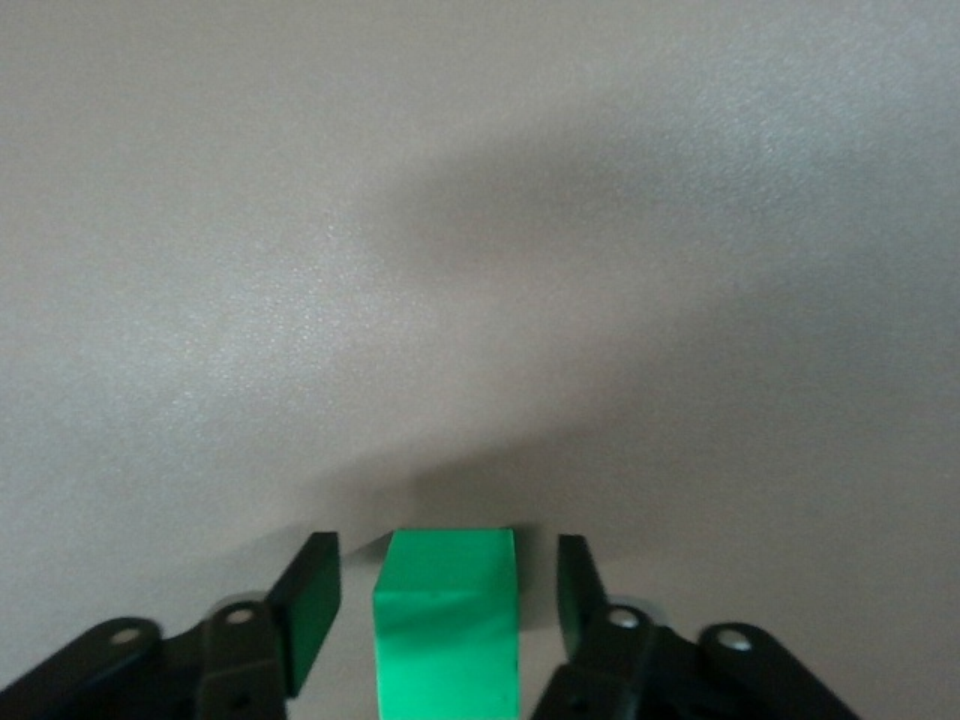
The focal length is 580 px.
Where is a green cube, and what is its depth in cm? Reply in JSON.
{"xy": [443, 623], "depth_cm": 13.8}
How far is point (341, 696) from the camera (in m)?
0.176
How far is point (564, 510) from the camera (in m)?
0.167
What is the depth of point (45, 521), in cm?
17.0
